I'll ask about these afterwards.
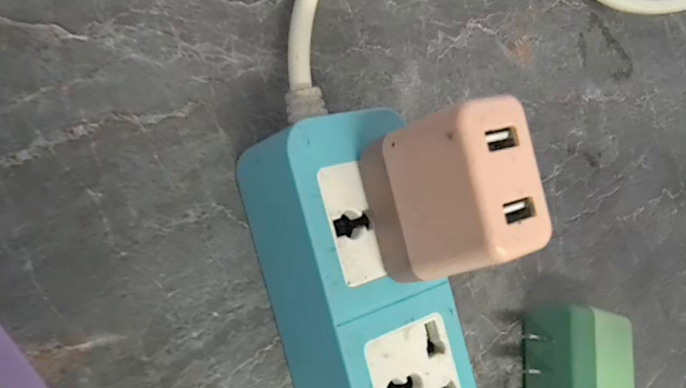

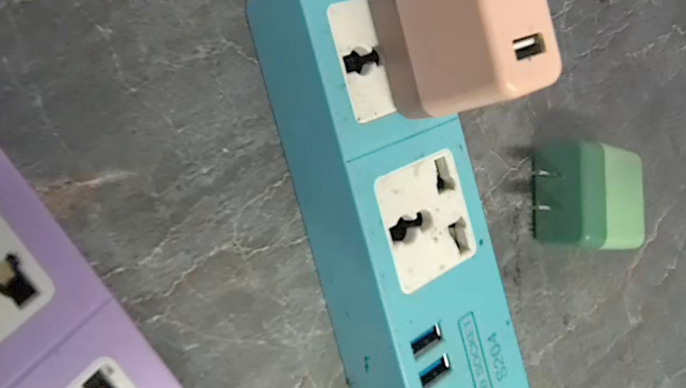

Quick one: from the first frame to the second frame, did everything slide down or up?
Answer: Up.
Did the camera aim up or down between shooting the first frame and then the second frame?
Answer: Down.
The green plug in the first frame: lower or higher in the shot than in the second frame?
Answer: Lower.
